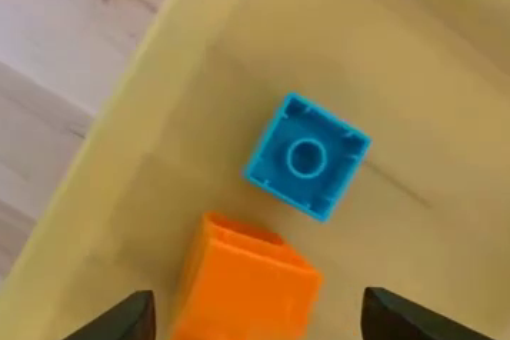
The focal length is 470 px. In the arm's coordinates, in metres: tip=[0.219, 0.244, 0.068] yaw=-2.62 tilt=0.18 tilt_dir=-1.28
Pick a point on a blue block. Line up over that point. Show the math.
Blue block: pixel (306, 158)
Spot straight below the gripper: (264, 299)
Error right in the image ≈ 0.019 m
Error up in the image ≈ 0.035 m
Image right, in the arm's axes = (cos(yaw), sin(yaw)) = (cos(-2.62), sin(-2.62)) = (-0.867, -0.498)
Image up, in the arm's axes = (-sin(yaw), cos(yaw)) = (0.498, -0.867)
Move = error right · image right + error up · image up = 0.019 · (-0.867, -0.498) + 0.035 · (0.498, -0.867) = (0.001, -0.040) m
New position = tip + move = (0.219, 0.244) + (0.001, -0.040) = (0.220, 0.204) m
Length of the move = √(0.001² + (-0.040)²) = 0.040 m
Already lined up (within 0.02 m)? 0.040 ≥ 0.02, so no
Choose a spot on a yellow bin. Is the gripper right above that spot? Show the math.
Yellow bin: pixel (485, 269)
Spot straight below the gripper: (264, 299)
Error right in the image ≈ 0.102 m
Error up in the image ≈ -0.011 m, after correcting for the viewing angle (in raw pixels, the point is above the landing spot)
Image right, in the arm's axes = (cos(yaw), sin(yaw)) = (cos(-2.62), sin(-2.62)) = (-0.867, -0.498)
Image up, in the arm's axes = (-sin(yaw), cos(yaw)) = (0.498, -0.867)
Move = error right · image right + error up · image up = 0.102 · (-0.867, -0.498) + (-0.011) · (0.498, -0.867) = (-0.094, -0.041) m
New position = tip + move = (0.219, 0.244) + (-0.094, -0.041) = (0.125, 0.203) m
Length of the move = √((-0.094)² + (-0.041)²) = 0.103 m
Lined up (within 0.02 m)? 0.103 ≥ 0.02, so no
